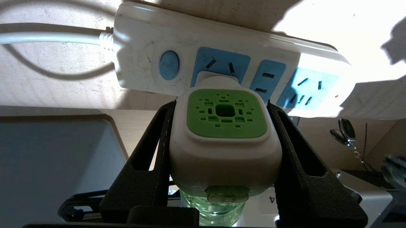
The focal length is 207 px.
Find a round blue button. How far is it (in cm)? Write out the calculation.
Position in the image: (168, 65)
Opposite edges: (159, 65), (179, 65)
Size in the image = 179 - 159 = 20 px
Physical size: about 1.3 cm
Distance = focal length * physical size / size in the image = 207 * 1.3 / 20 = 13.5 cm
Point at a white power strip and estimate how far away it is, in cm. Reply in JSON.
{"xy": [146, 37], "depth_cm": 12.5}
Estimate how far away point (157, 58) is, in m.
0.134
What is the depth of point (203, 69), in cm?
13.8
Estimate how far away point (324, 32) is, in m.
0.158
